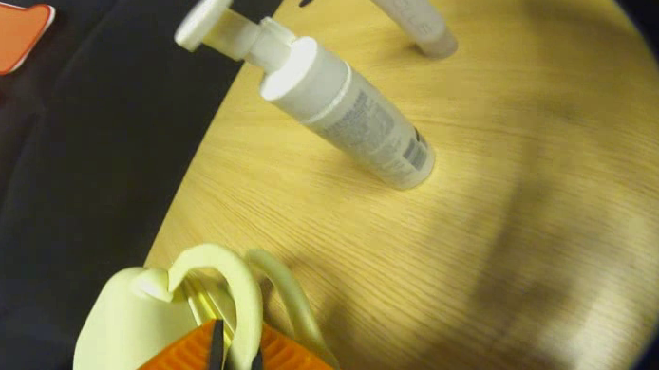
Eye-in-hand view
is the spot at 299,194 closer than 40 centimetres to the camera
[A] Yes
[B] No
A
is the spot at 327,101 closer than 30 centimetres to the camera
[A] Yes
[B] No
A
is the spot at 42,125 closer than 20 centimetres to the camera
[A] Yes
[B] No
B
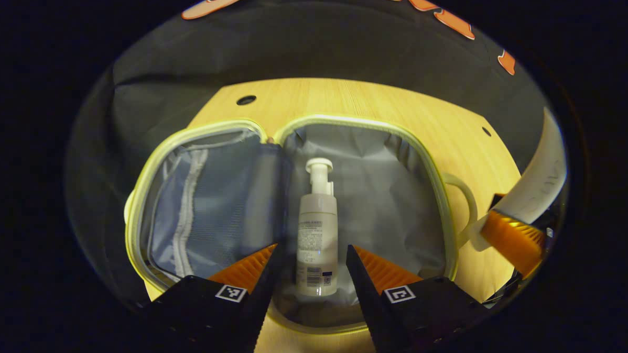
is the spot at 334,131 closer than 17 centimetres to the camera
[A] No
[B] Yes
A
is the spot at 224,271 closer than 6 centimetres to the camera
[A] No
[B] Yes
A
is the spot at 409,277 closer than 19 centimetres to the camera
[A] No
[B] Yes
B
